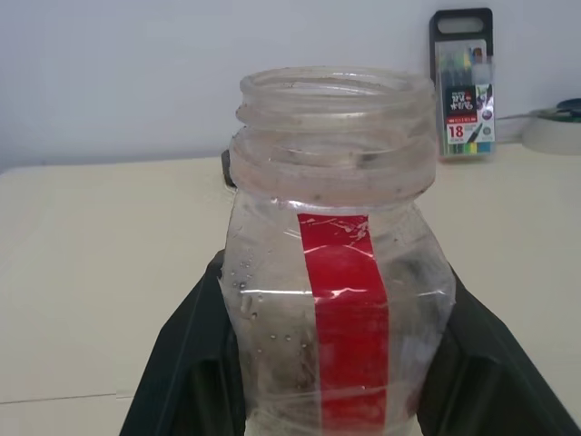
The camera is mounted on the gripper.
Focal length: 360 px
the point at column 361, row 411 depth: 6.5 cm
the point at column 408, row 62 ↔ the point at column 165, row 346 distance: 54.7 cm
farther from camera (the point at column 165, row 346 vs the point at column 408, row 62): the point at column 408, row 62
